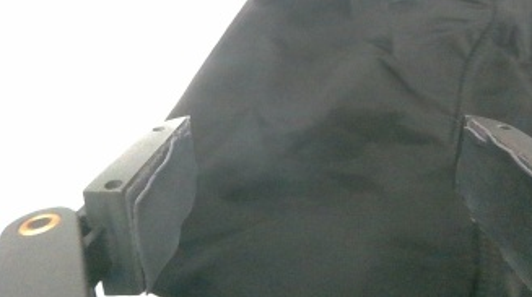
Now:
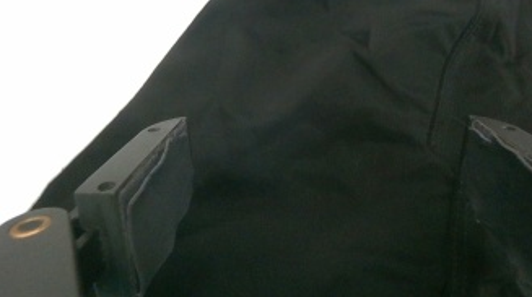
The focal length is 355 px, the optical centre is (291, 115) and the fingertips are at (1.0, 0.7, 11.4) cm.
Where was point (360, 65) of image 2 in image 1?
[385, 71]
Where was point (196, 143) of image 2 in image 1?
[233, 148]
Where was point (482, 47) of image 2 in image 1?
[498, 50]
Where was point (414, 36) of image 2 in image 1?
[434, 41]
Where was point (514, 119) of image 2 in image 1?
out of view
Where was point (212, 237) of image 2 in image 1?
[250, 235]
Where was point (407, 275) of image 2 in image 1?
[432, 267]
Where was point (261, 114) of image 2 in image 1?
[294, 119]
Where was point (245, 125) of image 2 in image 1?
[281, 130]
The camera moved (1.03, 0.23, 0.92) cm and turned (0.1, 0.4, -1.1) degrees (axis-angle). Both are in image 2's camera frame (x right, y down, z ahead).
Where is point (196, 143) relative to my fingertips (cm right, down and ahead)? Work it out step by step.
Same point in image 1: (233, 148)
Lens distortion: small
Without the rotation = (233, 148) rotated by (-0.1, -0.4, 1.1) degrees = (230, 148)
Shift in x = 230 - 196 = 34 px
Pixels from centre = 230 - 291 = -61 px
Depth = (focal length * move right - pixels from centre * move ahead) / shift = (355 * 1.03 - (-61) * 0.92) / 34 = (365.65 - (-56.12)) / 34 = 421.77 / 34 = 12.4 cm
Right of the camera = (x - centre x) * depth / focal length = (196 - 291) * 12.4 / 355 = -3.3 cm
Down from the camera = (y - centre y) * depth / focal length = (143 - 115) * 12.4 / 355 = 1.0 cm
From the fingertips = (right, down, depth) - fingertips = (-3.3, 1.0, 12.4) - (1.0, 0.7, 11.4) = (-4.3, 0.3, 1.0) cm
Is that point where the fingertips would close? maybe
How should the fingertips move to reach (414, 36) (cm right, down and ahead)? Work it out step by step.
Same point in image 1: (434, 41)
Lens distortion: small, but the point shifts too little to triangulate reliably
Estimated depth ≈ 16.7 cm
Right of the camera = (x - centre x) * depth / focal length = (414 - 291) * 16.7 / 355 = 5.8 cm
Down from the camera = (y - centre y) * depth / focal length = (36 - 115) * 16.7 / 355 = -3.7 cm
From the fingertips = (right, down, depth) - fingertips = (5.8, -3.7, 16.7) - (1.0, 0.7, 11.4) = (4.8, -4.4, 5.3) cm
Is that point where the fingertips would close? no
